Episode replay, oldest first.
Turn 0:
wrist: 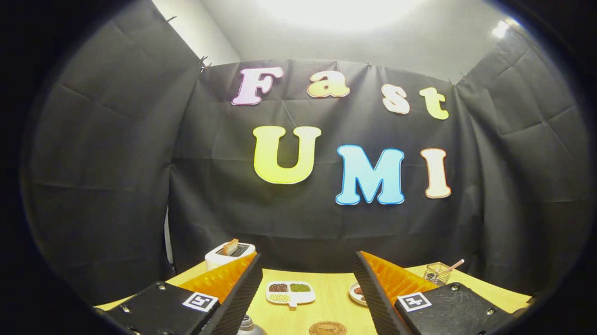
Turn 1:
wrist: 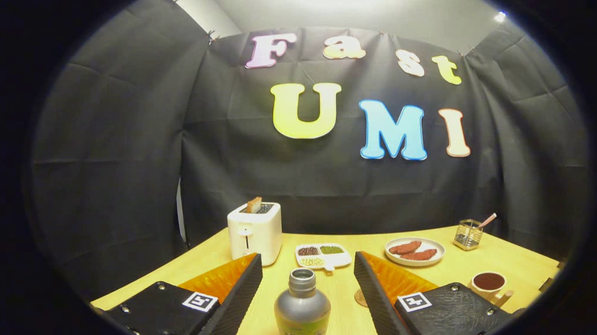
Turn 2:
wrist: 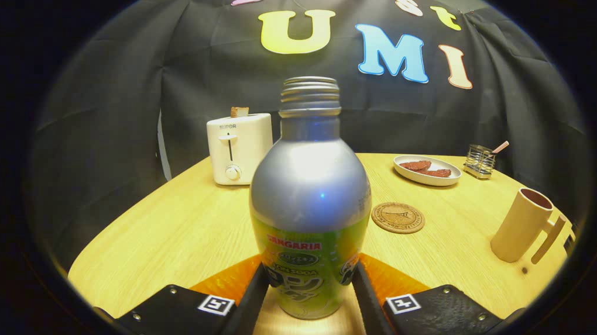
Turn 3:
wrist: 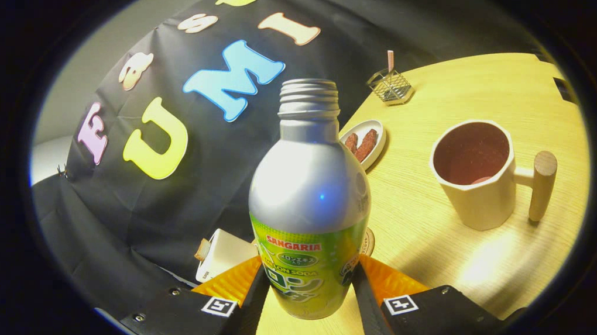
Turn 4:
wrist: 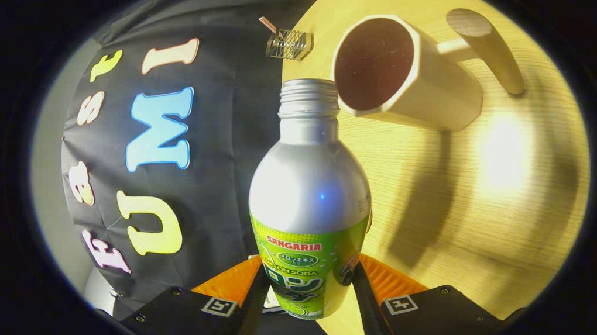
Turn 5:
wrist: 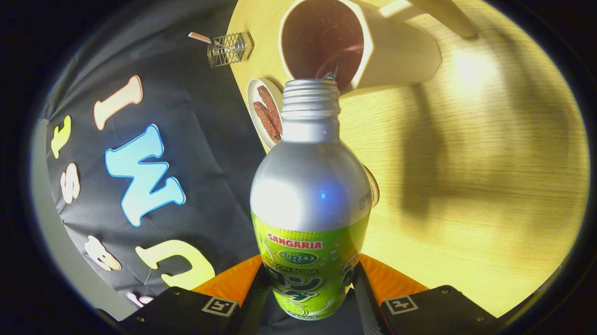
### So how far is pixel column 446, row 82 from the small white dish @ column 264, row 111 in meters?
0.398

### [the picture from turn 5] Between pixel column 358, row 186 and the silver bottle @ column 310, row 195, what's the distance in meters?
0.023

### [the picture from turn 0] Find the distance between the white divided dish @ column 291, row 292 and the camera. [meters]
0.464

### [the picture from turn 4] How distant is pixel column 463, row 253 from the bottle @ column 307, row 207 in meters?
0.182

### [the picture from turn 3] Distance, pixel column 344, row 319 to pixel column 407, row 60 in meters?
1.123

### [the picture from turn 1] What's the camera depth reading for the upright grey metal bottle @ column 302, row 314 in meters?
0.134

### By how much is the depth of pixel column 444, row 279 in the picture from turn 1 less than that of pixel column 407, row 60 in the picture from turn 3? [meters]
0.431

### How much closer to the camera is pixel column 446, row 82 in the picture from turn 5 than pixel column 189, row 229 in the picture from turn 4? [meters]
0.475

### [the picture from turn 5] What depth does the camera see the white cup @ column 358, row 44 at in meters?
0.137

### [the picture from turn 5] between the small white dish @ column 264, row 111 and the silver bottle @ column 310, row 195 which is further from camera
small white dish

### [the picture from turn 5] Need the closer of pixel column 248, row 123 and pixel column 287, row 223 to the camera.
pixel column 287, row 223

